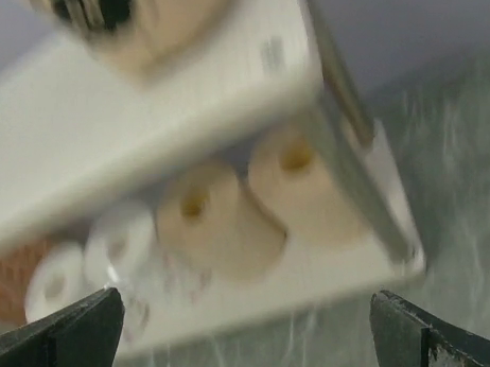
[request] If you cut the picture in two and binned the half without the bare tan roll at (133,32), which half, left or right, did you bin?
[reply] Right
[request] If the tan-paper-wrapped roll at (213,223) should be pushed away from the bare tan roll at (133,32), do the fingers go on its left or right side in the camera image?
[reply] Left
